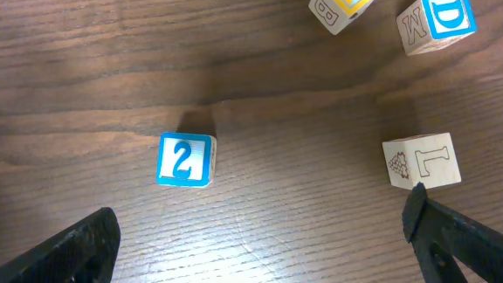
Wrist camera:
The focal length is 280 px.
> How far past the fingertips, in the pointing direction, is the white block @ (420,156)?
Measured along the approach axis, the fingertips are short of the white block @ (420,156) by 2.9 inches.
> Is the gripper currently to the right of the white block @ (420,156), so that it must move left?
no
